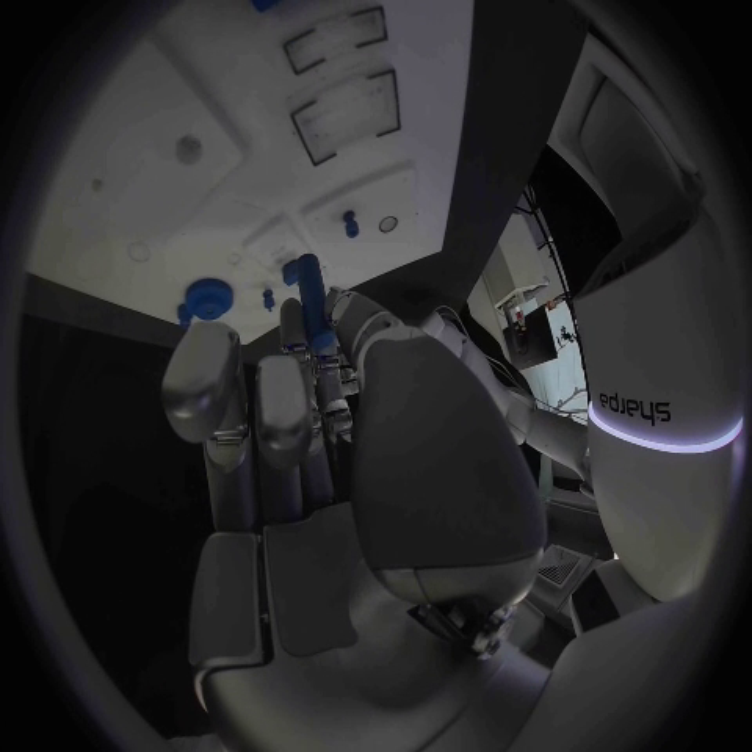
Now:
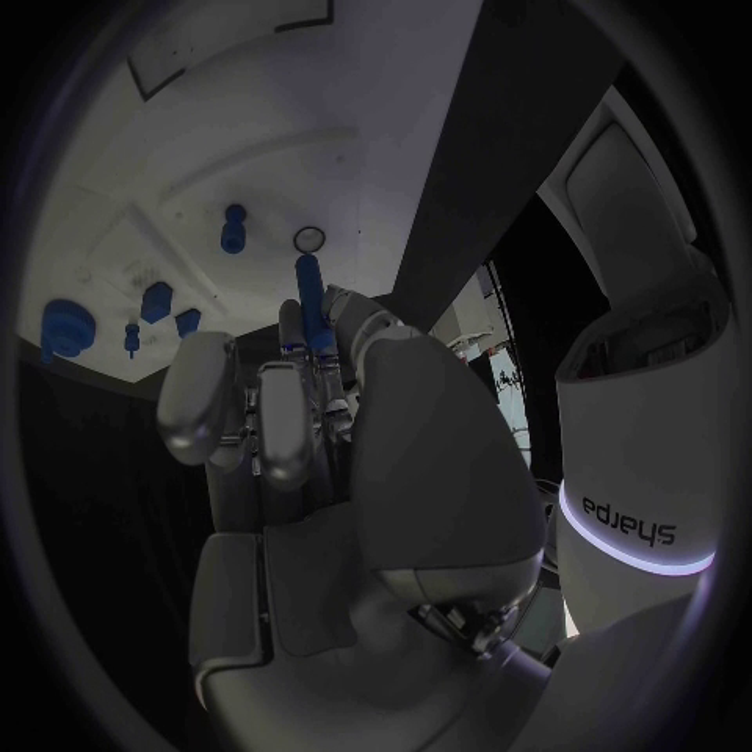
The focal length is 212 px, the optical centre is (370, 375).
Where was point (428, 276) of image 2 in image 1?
[468, 235]
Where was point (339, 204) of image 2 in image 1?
[405, 201]
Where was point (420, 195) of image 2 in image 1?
[452, 185]
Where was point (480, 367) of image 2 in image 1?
[534, 324]
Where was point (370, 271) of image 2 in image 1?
[425, 237]
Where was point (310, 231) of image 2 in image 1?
[389, 219]
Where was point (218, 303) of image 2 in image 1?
[332, 271]
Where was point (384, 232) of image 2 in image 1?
[432, 211]
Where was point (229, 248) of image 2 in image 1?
[350, 234]
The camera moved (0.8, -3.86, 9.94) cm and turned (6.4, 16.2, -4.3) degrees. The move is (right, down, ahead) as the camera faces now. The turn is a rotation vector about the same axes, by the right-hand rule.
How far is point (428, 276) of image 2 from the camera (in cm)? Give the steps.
In image 1: (468, 235)
Lens distortion: too large to triangulate
Depth ≈ 23.5 cm
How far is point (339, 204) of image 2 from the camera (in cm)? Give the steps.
In image 1: (405, 201)
Lens distortion: too large to triangulate
Depth ≈ 11.3 cm
